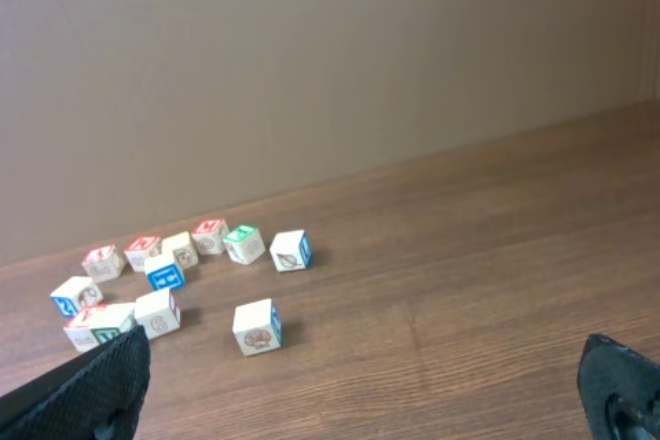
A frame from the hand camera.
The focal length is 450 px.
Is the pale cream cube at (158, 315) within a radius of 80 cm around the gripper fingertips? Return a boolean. true
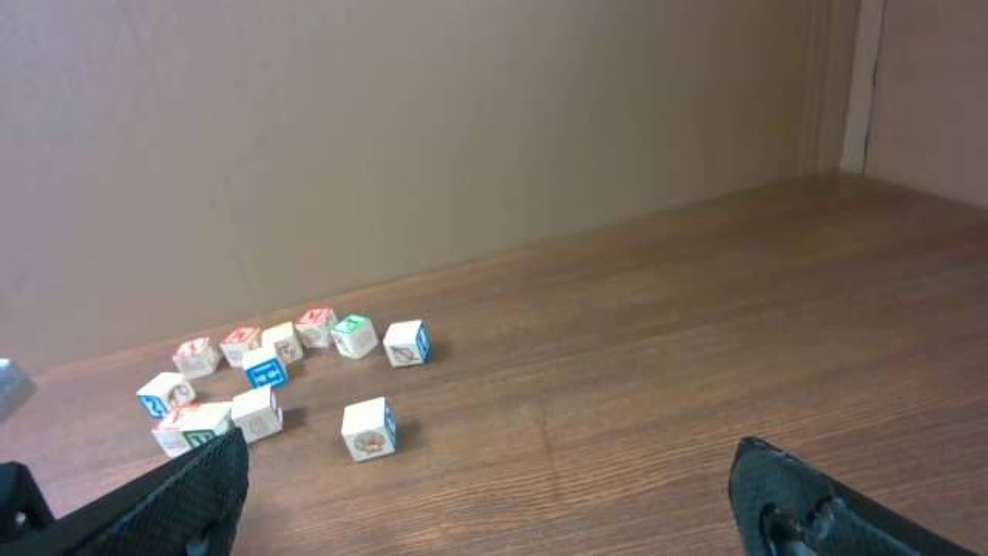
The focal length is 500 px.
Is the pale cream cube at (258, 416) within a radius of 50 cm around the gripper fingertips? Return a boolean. true
